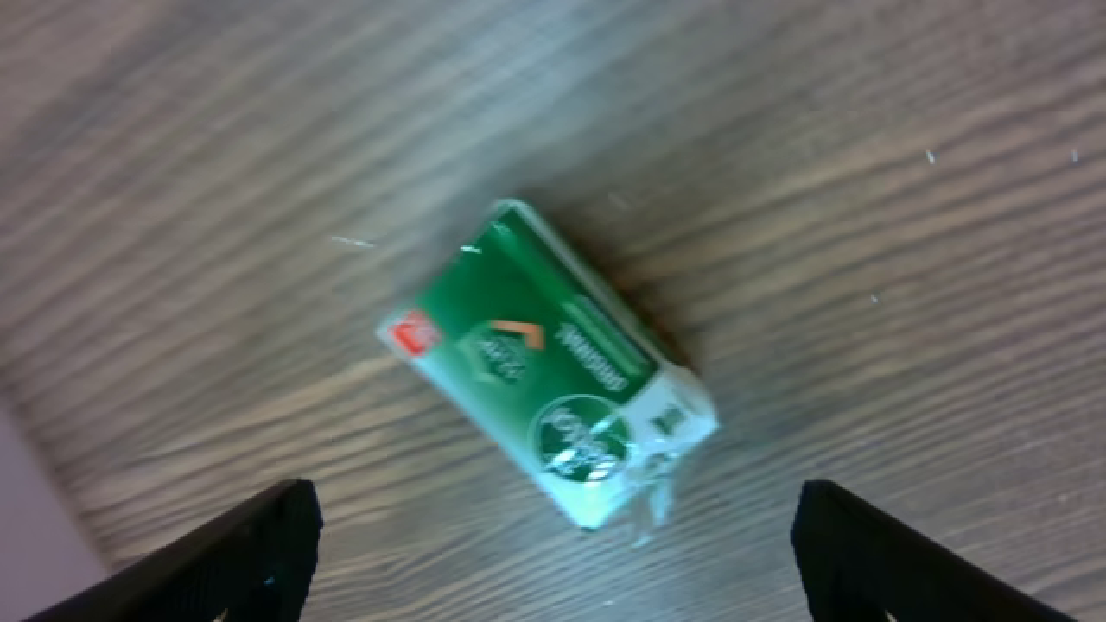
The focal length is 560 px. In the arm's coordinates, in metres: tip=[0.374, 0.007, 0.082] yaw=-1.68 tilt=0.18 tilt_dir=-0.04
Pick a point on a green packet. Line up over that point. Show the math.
Green packet: pixel (527, 342)
Spot straight below the gripper: (551, 379)
Offset right in the image ~ -0.006 m
Offset up in the image ~ 0.010 m
Image right, in the arm's axes = (cos(yaw), sin(yaw)) = (cos(-1.68), sin(-1.68)) = (-0.109, -0.994)
Image up, in the arm's axes = (-sin(yaw), cos(yaw)) = (0.994, -0.109)
Move = offset right * image right + offset up * image up = -0.006 * (-0.109, -0.994) + 0.010 * (0.994, -0.109) = (0.011, 0.005) m
Goal = tip + move = (0.374, 0.007) + (0.011, 0.005) = (0.385, 0.012) m
Length of the move = sqrt(0.011**2 + 0.005**2) = 0.012 m
Lined up before moving (within 0.02 m)? 0.012 < 0.02, so yes
